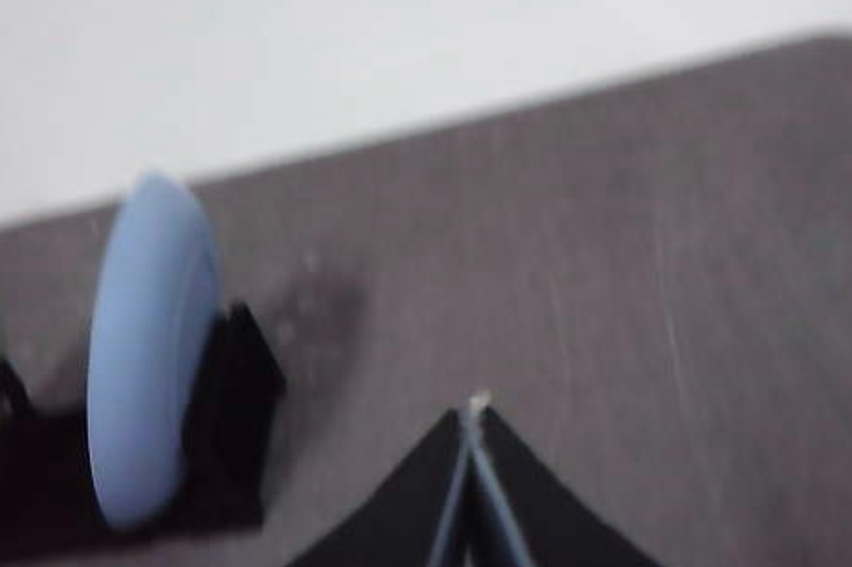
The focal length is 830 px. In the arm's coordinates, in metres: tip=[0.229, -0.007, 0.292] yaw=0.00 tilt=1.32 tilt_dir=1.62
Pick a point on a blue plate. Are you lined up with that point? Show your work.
Blue plate: at (158, 298)
Spot straight below the gripper: below the picture
Error right in the picture ≈ -0.166 m
Error up in the picture ≈ 0.210 m
Picture right, in the arm's axes = (cos(yaw), sin(yaw)) = (cos(0.00), sin(0.00)) = (1.000, 0.000)
Picture up, in the arm's axes = (-sin(yaw), cos(yaw)) = (0.000, 1.000)
Move = error right · picture right + error up · picture up = -0.166 · (1.000, 0.000) + 0.210 · (0.000, 1.000) = (-0.166, 0.210) m
New position = tip + move = (0.229, -0.007) + (-0.166, 0.210) = (0.063, 0.203) m
Length of the move = √((-0.166)² + 0.210²) = 0.268 m
Lined up (within 0.02 m)? 0.268 ≥ 0.02, so no
